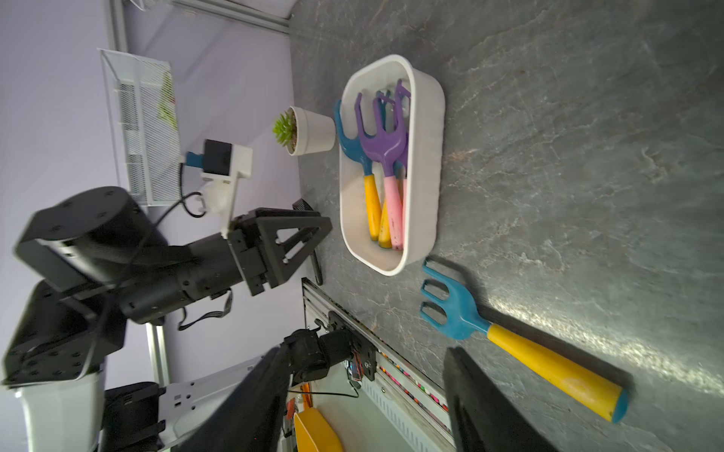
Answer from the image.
In gripper terms, how much left/right and up/down until the tool tip points at the wooden handle located at (584,385)?
(A) 0.172m to the right, 0.109m up
(B) 0.172m to the left, 0.109m down
(C) 0.172m to the right, 0.109m down
(D) 0.172m to the left, 0.109m up
=> C
gripper pushed 0.03m where it points... still short of the wooden handle located at (584,385)?
(A) No
(B) Yes
=> B
